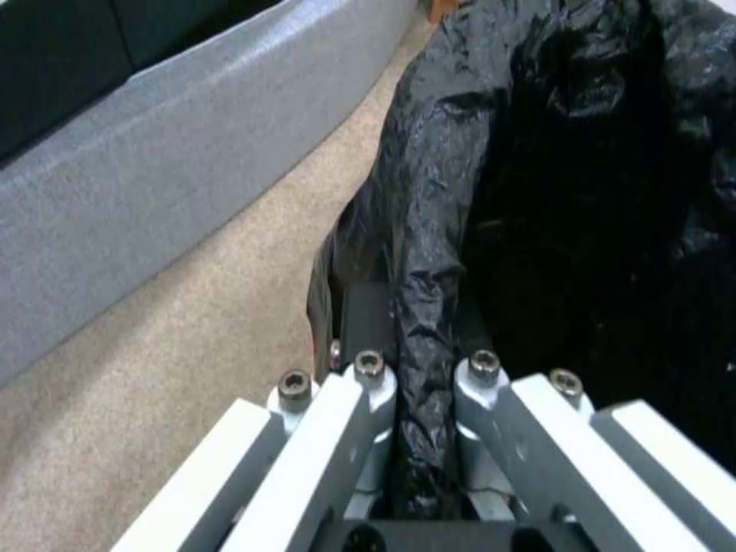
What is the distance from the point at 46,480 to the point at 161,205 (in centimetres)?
24.2

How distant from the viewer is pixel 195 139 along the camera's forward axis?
42.8 cm

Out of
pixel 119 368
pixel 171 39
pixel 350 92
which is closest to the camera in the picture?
pixel 171 39

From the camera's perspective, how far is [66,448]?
0.388 meters

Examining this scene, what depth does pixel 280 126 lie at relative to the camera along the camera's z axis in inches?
20.88

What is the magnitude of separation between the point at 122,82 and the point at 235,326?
234 mm

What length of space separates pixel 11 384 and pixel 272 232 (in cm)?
32.2

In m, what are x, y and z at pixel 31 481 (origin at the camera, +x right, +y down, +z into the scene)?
(-0.338, 0.157, 0.372)

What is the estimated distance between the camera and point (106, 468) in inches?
15.19

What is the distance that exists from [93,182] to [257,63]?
0.201m

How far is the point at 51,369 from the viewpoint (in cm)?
42.1

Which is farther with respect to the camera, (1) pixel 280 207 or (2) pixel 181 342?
(1) pixel 280 207

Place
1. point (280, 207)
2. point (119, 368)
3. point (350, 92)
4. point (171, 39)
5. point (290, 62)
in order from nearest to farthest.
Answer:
point (171, 39) → point (119, 368) → point (290, 62) → point (280, 207) → point (350, 92)

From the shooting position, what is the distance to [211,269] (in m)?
0.508

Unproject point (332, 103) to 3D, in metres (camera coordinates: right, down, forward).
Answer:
(-0.057, -0.209, 0.610)

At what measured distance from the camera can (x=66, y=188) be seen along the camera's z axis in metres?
0.343

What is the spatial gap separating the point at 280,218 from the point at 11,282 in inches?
11.99

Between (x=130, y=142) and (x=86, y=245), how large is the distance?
9.9 centimetres

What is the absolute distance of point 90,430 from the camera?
0.399 meters

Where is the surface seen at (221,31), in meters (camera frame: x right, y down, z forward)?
(-0.164, -0.205, 0.418)

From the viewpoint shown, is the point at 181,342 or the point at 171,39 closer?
the point at 171,39

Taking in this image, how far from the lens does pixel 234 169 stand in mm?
499

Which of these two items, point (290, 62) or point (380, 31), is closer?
point (290, 62)
